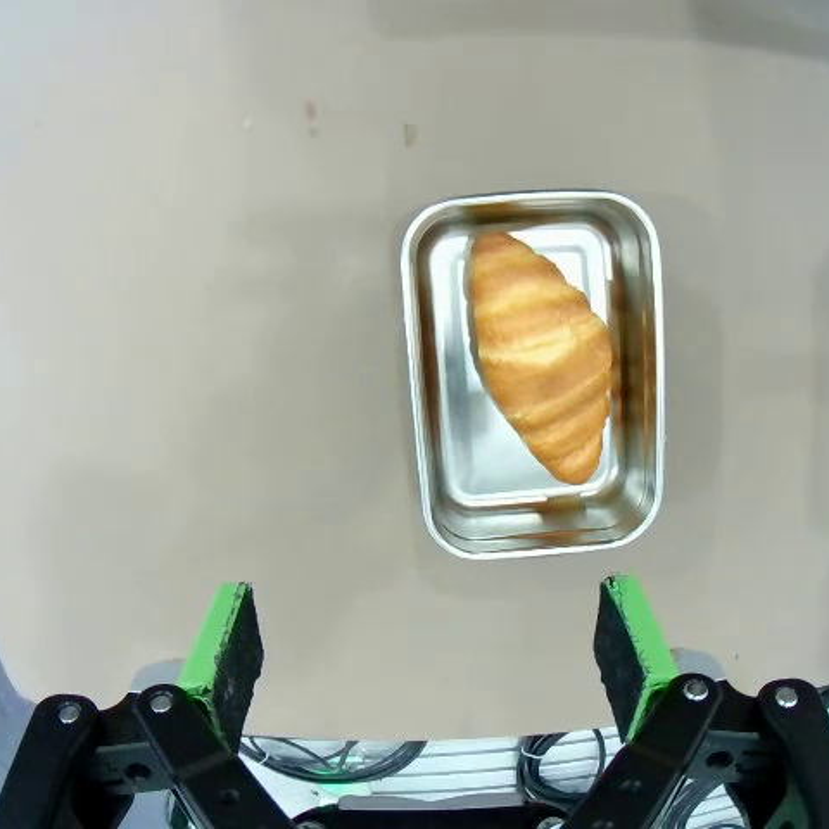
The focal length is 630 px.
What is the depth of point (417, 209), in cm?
33.8
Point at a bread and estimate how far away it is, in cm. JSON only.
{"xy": [539, 341], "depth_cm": 30.6}
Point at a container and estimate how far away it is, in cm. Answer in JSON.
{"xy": [494, 505], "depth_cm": 37.7}
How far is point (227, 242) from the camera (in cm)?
34.8
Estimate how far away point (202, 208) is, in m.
0.343
